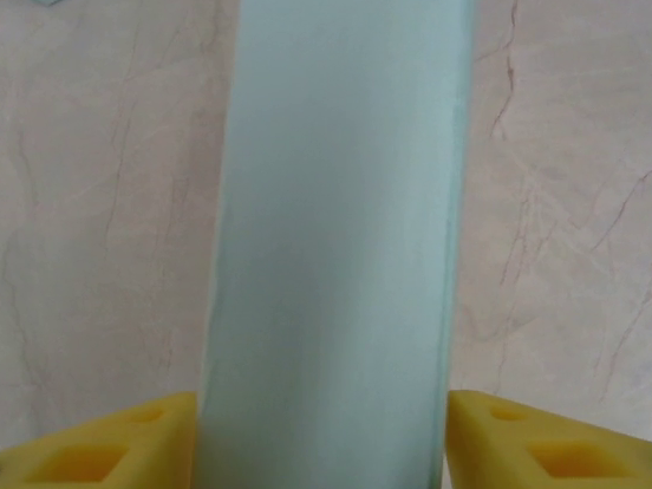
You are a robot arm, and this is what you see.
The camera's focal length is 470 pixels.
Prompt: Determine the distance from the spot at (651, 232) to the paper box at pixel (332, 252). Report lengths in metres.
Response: 0.131 metres

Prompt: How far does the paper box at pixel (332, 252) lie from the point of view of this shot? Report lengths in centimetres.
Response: 7.7 centimetres

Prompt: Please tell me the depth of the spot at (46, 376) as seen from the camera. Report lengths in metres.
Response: 0.213 metres

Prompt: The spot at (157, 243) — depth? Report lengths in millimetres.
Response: 201 millimetres

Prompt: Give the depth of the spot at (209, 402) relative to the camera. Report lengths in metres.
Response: 0.082 metres

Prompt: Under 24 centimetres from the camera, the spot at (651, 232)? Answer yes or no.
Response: yes

